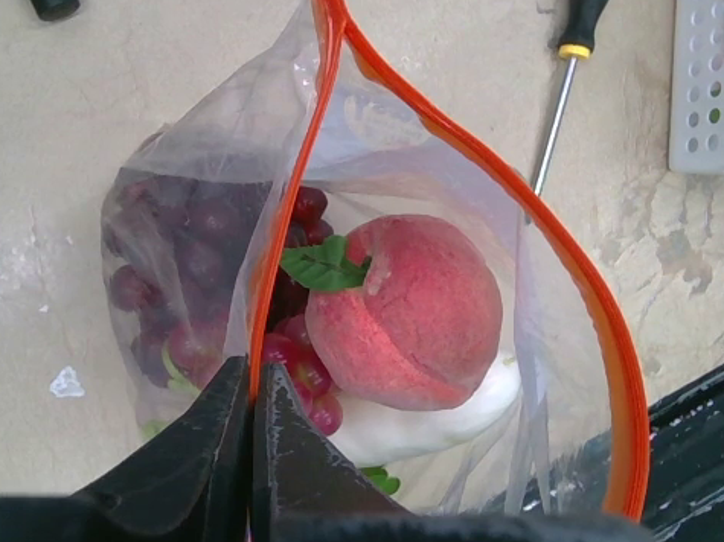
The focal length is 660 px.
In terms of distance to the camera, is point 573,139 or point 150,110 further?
point 573,139

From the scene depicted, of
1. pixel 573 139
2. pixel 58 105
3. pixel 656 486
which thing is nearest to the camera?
pixel 58 105

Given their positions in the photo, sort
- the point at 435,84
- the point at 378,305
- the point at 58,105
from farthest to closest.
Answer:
the point at 435,84
the point at 58,105
the point at 378,305

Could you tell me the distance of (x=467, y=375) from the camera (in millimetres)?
238

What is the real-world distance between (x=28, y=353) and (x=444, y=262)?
0.227 metres

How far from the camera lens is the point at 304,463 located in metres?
0.086

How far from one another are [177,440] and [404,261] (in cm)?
14.7

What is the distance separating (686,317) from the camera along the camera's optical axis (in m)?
0.447

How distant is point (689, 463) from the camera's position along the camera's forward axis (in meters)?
0.451

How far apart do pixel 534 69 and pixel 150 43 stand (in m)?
0.220

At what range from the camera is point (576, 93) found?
40.7 cm

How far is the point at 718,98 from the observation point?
385 mm

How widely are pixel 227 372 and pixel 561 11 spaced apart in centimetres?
35.1

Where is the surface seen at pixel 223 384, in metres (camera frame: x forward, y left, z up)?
(0.121, 0.026, -0.021)

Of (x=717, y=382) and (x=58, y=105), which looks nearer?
(x=58, y=105)

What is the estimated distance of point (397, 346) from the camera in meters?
0.232

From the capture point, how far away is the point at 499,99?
392 mm

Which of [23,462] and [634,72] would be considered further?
[634,72]

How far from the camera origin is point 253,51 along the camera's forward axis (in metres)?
0.347

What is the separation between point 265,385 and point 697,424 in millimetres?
412

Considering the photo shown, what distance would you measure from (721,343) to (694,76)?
17.5 cm

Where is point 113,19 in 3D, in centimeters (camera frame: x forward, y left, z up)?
(32.3, 12.7, 12.9)

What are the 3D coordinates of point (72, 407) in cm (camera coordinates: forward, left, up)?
(33.4, 15.4, -7.2)
